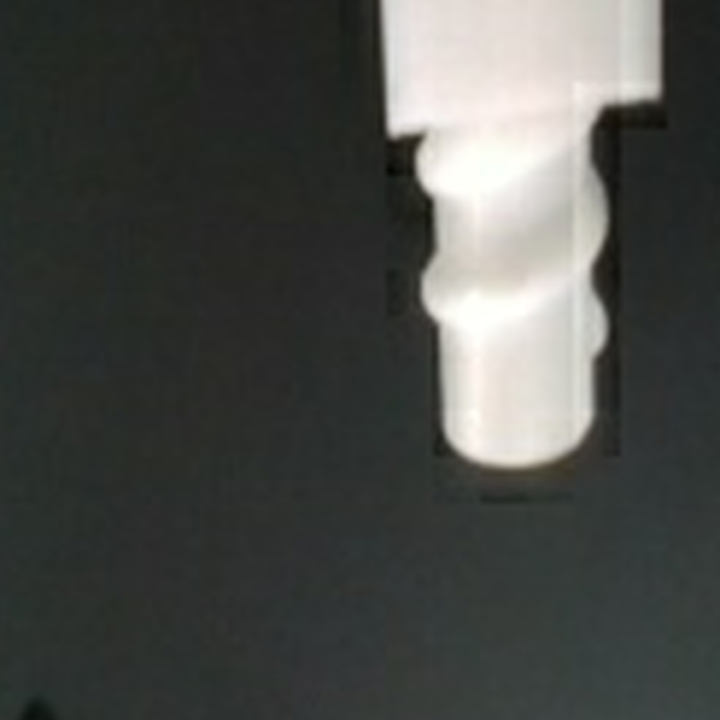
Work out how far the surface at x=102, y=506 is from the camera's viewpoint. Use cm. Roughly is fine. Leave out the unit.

15

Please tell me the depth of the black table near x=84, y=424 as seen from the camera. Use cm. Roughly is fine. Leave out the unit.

15

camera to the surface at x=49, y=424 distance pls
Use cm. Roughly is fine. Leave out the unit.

15

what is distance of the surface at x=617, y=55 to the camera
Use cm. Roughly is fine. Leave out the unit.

10

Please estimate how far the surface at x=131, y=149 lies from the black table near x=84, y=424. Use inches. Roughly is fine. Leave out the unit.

1

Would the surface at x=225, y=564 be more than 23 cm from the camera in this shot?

No

